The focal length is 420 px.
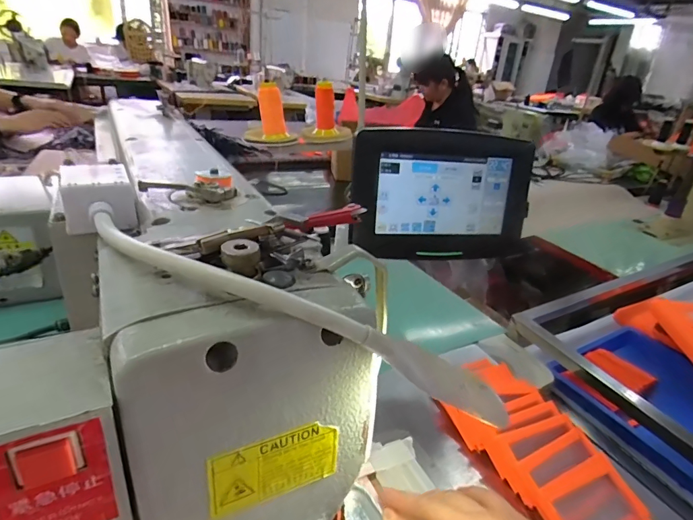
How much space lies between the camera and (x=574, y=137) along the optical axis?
2321mm

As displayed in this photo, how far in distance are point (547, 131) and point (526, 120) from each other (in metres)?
0.26

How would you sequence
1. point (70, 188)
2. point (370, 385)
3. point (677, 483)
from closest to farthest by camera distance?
1. point (370, 385)
2. point (70, 188)
3. point (677, 483)

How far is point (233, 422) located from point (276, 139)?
32.27 inches

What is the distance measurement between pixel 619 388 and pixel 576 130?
2.12m

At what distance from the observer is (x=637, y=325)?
0.92 meters

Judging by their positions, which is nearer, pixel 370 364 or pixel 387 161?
pixel 370 364

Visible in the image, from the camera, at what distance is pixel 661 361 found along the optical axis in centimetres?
78.1

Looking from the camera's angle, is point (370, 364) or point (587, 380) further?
point (587, 380)

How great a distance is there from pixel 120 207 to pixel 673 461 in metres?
0.78

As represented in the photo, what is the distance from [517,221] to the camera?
1.601 ft

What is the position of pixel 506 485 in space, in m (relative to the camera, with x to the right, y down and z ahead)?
(0.157, 0.220, 0.406)

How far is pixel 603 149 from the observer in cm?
219.3

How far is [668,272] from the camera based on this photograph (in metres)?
1.14

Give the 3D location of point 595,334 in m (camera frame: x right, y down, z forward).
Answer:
(0.604, 0.180, 0.992)

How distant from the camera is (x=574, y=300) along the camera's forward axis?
1193 millimetres

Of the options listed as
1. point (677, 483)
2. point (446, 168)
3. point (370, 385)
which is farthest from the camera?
point (677, 483)

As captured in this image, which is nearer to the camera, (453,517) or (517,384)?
(453,517)

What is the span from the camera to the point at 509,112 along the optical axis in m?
2.30

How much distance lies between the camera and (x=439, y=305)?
0.78 m

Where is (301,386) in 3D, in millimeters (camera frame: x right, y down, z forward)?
(-20, 57, 189)

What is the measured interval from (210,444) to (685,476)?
733mm

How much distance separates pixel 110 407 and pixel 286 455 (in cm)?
8.0
